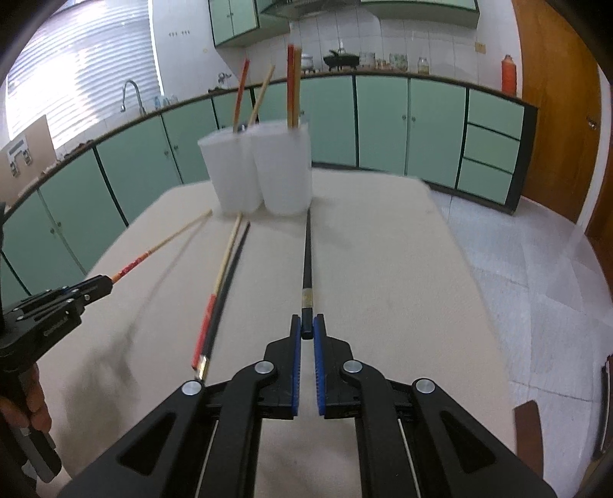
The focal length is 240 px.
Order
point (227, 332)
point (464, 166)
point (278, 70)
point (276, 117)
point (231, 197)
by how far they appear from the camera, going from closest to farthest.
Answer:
1. point (227, 332)
2. point (231, 197)
3. point (464, 166)
4. point (276, 117)
5. point (278, 70)

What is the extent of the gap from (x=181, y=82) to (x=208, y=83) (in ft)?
1.058

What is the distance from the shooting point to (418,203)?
0.319 meters

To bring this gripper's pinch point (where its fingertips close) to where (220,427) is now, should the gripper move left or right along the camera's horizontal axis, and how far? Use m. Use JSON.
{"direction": "left", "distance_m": 0.024}

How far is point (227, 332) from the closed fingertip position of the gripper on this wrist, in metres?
0.098

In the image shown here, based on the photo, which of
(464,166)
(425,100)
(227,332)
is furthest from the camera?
(464,166)

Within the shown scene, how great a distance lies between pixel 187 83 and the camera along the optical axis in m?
1.525

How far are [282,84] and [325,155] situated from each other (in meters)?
0.697

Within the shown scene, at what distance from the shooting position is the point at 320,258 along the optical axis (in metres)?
0.251

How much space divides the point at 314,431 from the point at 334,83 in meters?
1.770

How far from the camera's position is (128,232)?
369mm

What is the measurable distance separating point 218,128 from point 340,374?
6.343ft

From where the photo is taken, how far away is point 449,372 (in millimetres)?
139

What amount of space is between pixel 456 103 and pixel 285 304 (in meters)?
1.497

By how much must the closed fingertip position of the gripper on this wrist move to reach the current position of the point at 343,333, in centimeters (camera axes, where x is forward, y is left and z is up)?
(5.2, -2.8, -2.1)

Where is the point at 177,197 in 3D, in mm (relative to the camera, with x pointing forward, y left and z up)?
(447, 281, 139)

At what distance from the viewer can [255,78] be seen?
2.051 metres

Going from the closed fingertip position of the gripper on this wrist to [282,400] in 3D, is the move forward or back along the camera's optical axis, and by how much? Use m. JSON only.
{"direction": "back", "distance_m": 0.064}

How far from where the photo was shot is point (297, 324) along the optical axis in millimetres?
112

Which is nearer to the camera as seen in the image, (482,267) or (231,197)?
(231,197)

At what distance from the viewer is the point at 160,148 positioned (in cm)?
118.9

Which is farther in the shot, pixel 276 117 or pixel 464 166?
pixel 276 117

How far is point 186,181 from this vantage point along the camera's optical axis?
1.449 m

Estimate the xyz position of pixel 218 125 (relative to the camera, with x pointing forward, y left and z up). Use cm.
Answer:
(152.7, 68.5, 105.2)

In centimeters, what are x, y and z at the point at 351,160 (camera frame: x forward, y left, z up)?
(163.6, -33.9, 75.1)

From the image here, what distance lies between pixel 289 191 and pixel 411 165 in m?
1.425

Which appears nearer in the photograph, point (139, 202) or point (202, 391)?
point (202, 391)
